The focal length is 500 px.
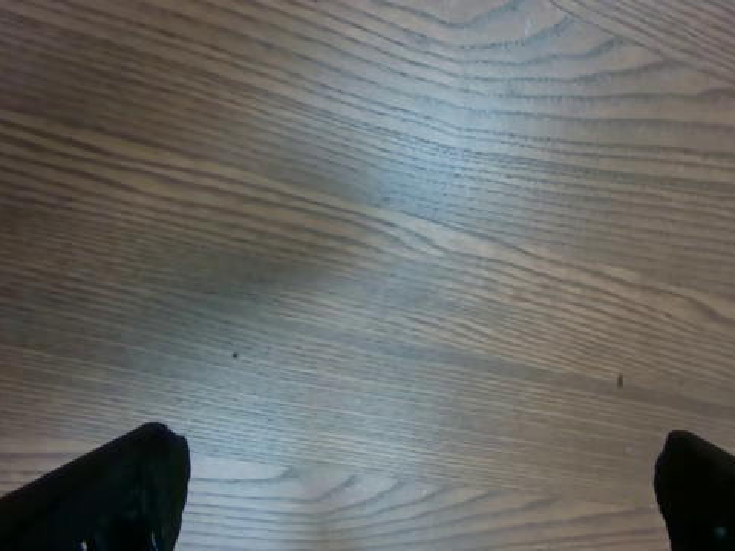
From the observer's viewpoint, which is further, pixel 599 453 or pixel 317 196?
pixel 599 453

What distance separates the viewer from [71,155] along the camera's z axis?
0.242 metres

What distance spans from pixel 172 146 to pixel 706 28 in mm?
291

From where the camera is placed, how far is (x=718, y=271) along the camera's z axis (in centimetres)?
30.0

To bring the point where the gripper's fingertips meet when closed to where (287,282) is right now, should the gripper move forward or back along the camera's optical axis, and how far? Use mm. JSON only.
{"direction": "forward", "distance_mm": 175}

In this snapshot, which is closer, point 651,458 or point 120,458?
point 120,458

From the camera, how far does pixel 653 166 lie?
0.903 ft

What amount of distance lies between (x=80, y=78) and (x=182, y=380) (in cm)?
15.3

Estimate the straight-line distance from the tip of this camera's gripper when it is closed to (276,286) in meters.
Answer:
0.185

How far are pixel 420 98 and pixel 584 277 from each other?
0.471 feet

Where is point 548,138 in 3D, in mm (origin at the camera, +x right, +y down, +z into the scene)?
(100, -75, 264)

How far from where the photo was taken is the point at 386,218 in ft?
0.873

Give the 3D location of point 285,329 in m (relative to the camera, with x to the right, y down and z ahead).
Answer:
(-0.044, 0.030, 0.276)

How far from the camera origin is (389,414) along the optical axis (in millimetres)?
299

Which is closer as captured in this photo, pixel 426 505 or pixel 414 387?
pixel 414 387

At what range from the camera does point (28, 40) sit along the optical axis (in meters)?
0.228

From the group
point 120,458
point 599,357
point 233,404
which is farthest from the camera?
point 599,357

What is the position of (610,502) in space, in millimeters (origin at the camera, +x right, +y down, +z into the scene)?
(175, 165, 341)

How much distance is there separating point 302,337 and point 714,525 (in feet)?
0.735

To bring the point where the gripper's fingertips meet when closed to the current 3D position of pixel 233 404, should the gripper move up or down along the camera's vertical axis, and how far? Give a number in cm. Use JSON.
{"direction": "down", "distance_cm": 3.8}

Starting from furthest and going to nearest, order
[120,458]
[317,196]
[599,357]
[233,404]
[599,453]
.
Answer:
[599,453] → [599,357] → [233,404] → [317,196] → [120,458]

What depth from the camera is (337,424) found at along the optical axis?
0.973ft

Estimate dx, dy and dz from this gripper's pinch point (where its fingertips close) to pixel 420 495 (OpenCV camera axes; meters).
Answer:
(0.026, 0.108, 0.223)

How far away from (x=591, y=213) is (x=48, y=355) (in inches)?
11.87

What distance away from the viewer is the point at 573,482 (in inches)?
13.05

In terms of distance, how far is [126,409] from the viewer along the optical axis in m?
0.279

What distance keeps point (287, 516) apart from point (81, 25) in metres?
0.280
